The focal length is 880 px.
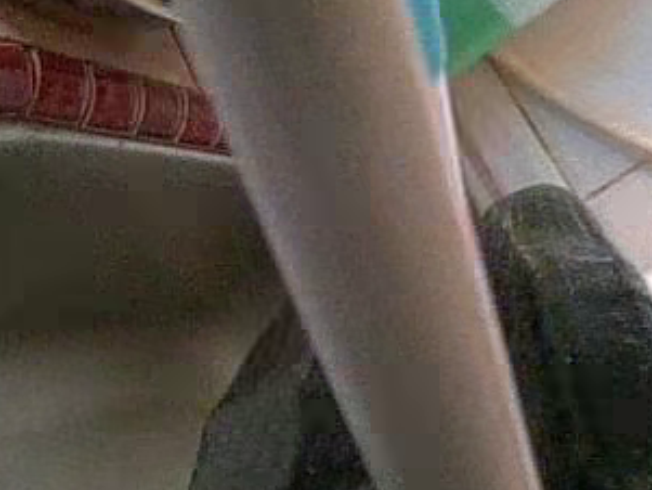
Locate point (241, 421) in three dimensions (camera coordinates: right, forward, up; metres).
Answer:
(-0.007, 0.069, -0.013)

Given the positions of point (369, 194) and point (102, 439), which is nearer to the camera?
point (369, 194)

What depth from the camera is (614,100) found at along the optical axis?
474 millimetres

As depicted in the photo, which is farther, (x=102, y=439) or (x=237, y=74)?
(x=102, y=439)

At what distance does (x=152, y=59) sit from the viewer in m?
0.267

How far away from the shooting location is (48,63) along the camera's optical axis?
231mm

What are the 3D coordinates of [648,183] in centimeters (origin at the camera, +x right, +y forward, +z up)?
(17.3, 46.5, 3.3)

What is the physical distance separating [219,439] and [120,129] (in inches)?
8.02

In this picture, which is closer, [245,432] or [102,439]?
[245,432]

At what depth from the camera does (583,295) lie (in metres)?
0.068

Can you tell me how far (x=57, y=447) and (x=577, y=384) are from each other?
1.118 feet

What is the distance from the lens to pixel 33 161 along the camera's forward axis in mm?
242

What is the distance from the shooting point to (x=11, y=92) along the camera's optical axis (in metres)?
0.220

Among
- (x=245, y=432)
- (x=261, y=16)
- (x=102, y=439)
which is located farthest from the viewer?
(x=102, y=439)

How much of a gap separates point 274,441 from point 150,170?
22.9 cm

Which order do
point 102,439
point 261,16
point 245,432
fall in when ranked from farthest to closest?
point 102,439
point 245,432
point 261,16

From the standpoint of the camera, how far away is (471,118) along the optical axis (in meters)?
0.512

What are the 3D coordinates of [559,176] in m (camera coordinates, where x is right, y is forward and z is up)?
(0.131, 0.489, 0.039)

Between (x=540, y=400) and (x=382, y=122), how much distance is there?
1.02 inches

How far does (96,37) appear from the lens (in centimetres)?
25.0

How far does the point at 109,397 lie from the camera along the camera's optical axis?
15.71 inches

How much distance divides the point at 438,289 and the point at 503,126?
465 millimetres
